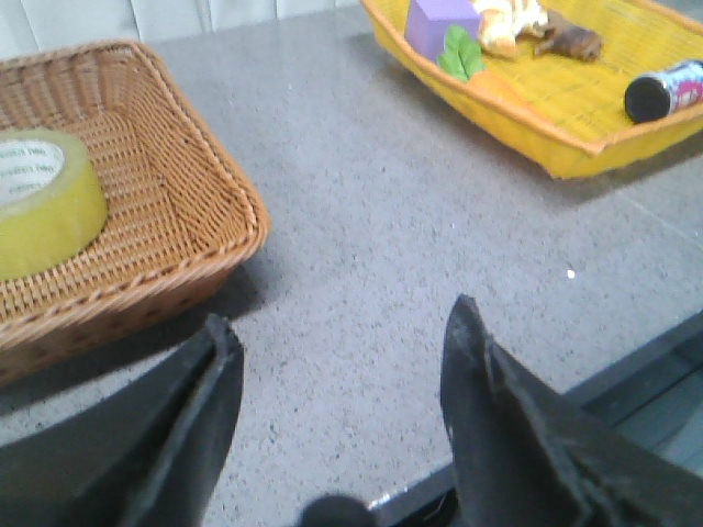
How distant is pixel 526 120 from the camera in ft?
1.37

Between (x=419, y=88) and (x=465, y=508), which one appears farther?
(x=419, y=88)

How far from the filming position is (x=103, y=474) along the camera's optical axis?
62 millimetres

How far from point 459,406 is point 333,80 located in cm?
55.6

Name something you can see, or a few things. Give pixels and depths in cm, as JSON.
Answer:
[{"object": "brown basket", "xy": [210, 187], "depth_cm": 37.8}, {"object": "small can", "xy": [665, 90], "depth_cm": 49.2}]

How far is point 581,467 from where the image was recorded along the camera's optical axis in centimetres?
6.8

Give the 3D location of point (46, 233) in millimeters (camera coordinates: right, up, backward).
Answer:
(-198, 4, -352)

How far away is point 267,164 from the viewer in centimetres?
49.1

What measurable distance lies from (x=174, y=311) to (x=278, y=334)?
66 millimetres

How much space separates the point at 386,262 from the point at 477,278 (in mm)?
66

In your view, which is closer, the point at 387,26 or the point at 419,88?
the point at 387,26

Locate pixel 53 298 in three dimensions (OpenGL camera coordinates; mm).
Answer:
(-195, -38, -354)

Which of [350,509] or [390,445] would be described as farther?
[390,445]

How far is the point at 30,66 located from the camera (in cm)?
48.9

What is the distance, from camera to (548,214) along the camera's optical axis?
1.430ft

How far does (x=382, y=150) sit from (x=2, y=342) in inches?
13.45

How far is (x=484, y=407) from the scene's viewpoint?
0.321 feet

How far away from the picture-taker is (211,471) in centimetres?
9.8
